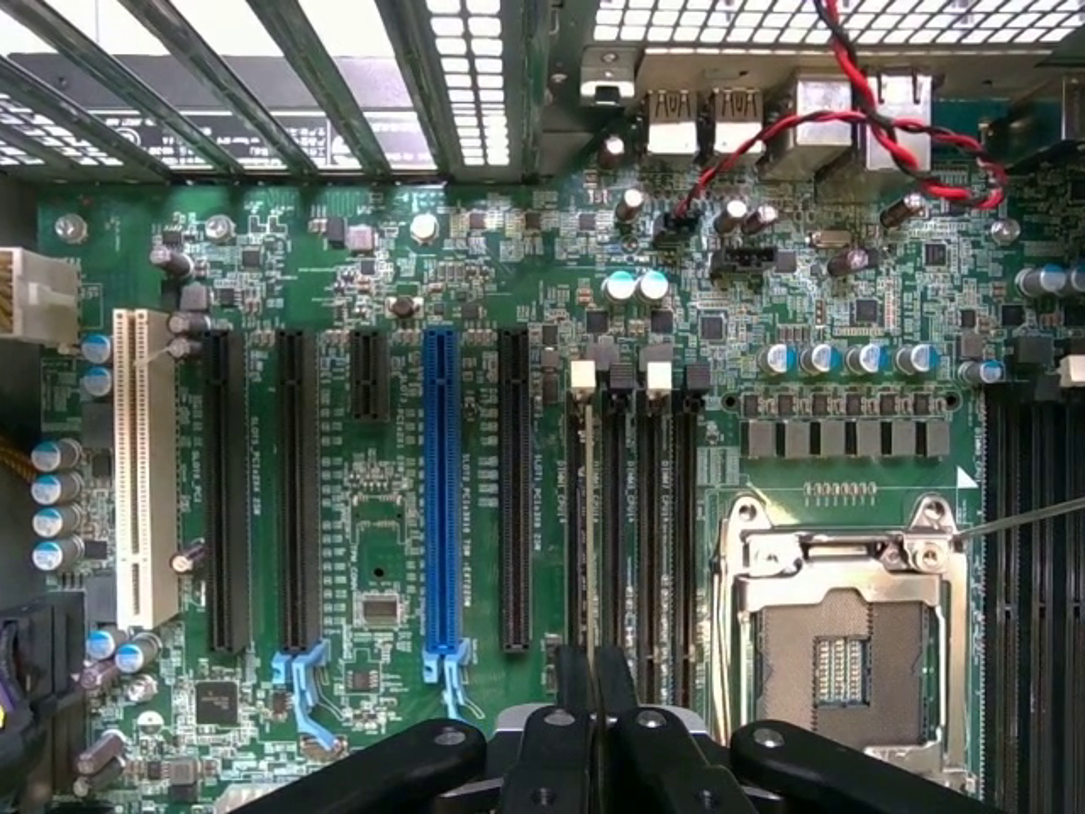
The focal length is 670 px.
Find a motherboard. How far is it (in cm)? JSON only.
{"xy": [416, 440], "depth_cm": 19.4}
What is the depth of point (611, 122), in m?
0.188
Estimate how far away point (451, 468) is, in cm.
19.0
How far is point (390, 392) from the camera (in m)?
0.194
